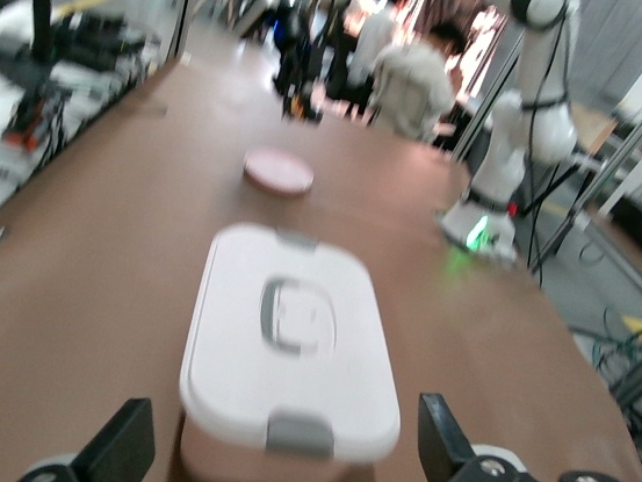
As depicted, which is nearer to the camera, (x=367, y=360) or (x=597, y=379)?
(x=367, y=360)

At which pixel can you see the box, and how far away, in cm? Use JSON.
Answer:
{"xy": [290, 345], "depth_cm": 51.0}

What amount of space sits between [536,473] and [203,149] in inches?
38.52

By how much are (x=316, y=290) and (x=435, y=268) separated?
56.5cm

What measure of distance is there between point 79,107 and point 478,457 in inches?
46.17

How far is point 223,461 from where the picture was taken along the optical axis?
1.470ft

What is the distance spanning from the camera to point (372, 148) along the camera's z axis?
163.2cm

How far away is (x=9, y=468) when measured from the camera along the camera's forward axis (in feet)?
1.476

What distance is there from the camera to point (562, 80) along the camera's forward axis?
0.965 m

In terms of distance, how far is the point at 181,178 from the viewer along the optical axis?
1001 millimetres

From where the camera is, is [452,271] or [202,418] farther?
[452,271]

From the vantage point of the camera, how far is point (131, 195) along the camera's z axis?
883 millimetres

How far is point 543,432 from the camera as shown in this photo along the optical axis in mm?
772

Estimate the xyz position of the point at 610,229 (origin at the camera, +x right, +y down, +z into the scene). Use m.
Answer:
(1.083, -0.044, 1.681)

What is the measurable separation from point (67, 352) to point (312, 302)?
12.59 inches

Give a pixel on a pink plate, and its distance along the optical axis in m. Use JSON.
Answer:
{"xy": [279, 168], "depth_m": 1.143}

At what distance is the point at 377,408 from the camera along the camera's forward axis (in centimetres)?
48.4

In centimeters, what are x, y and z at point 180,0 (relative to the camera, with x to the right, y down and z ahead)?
(-46.6, -79.8, 146.8)
